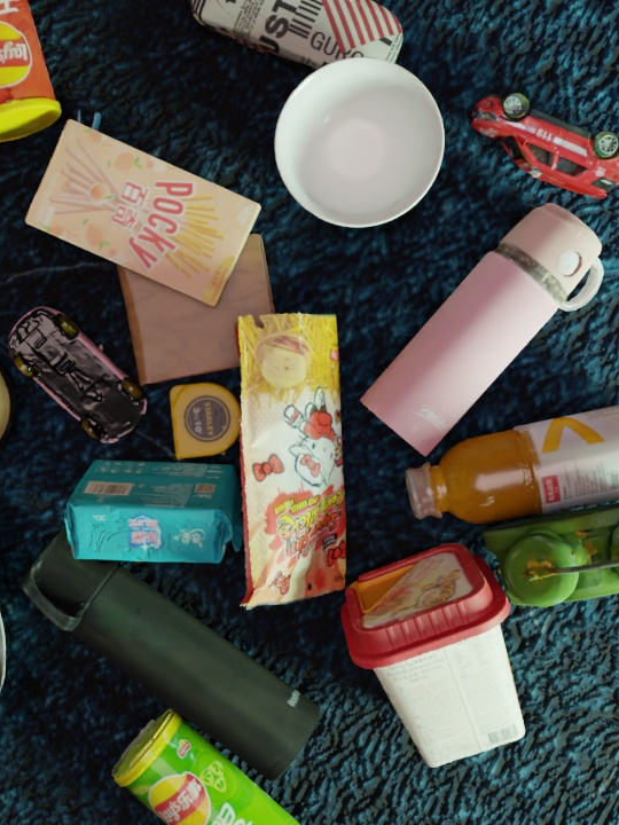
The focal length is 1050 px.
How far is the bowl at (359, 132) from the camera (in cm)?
77.0
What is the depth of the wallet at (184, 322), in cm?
81.3
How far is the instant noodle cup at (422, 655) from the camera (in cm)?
77.2
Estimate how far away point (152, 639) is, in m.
0.765
